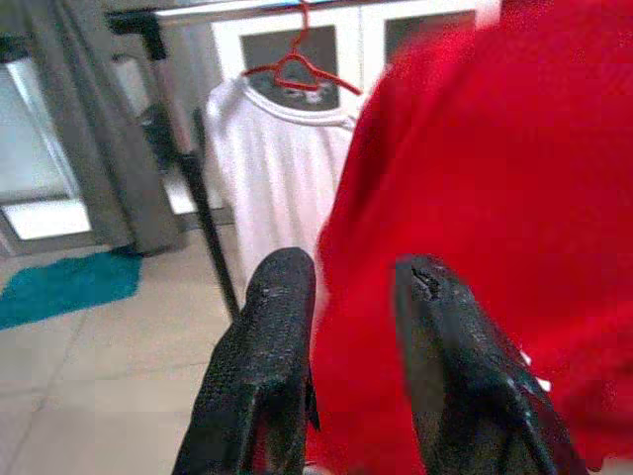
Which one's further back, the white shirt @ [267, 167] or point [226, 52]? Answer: point [226, 52]
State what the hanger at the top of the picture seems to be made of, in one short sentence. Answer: It seems to be made of plastic or plastic-coated wire.
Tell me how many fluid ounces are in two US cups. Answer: 16 fluid ounces
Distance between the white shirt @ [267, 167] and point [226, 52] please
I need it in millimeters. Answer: 479 millimetres
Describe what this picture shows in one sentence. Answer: Two dark gripper fingers are in front of a large piece of red fabric, with a white shirt on a red hanger on a rack behind it, in a room with a pale tiled floor and grey curtains.
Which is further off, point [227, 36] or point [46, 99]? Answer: point [46, 99]
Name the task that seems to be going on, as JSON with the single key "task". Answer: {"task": "handling clothes at a hanging rack"}
